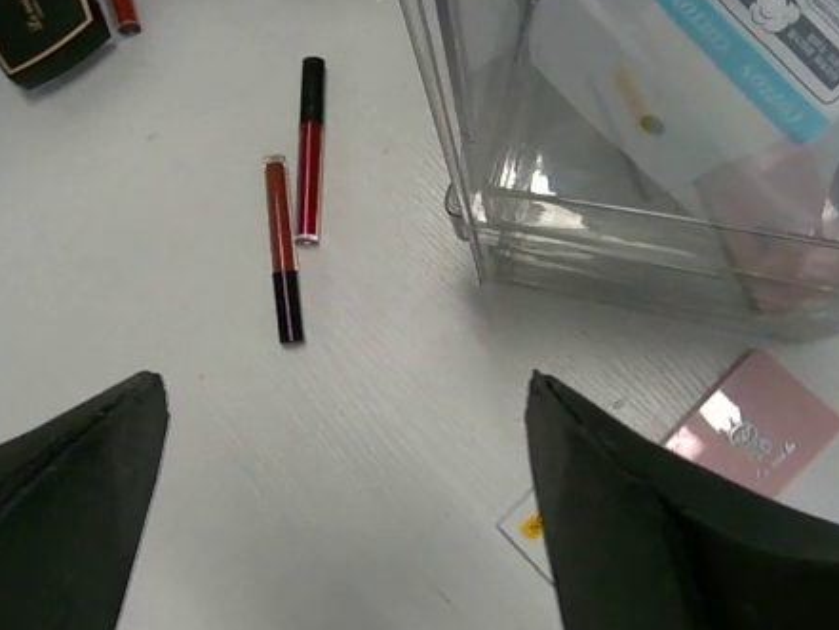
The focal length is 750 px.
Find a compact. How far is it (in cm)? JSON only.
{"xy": [40, 19], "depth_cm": 42.4}
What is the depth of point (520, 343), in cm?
38.3
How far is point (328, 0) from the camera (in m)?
0.429
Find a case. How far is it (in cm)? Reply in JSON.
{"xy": [784, 252], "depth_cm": 24.4}
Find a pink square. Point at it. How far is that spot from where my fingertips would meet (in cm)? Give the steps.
Where the fingertips would meet: pixel (345, 389), depth ≈ 14.9 cm
Pink square: pixel (760, 429), depth ≈ 35.3 cm
Ahead = object depth - fingertip depth = 35.3 - 14.9 = 20.4 cm
Right of the fingertips ≈ 18.9 cm
Down from the fingertips ≈ 4.2 cm
Total distance = √(ahead² + right² + down²) = √(20.4² + 18.9² + 4.2²) = 28.1 cm
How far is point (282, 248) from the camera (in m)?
0.406
